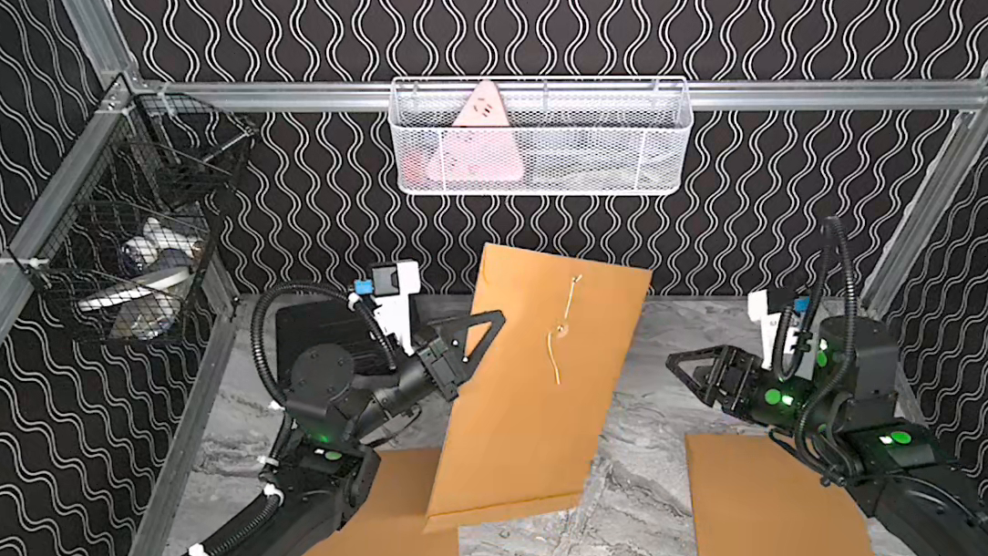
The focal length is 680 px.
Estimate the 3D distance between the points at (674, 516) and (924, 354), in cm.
53.7
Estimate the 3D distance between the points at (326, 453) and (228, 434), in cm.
47.4
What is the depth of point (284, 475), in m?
0.613
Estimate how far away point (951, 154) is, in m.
1.009
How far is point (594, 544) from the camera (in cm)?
93.3
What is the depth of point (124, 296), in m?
0.745
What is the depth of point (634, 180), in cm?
92.0
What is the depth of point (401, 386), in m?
0.672
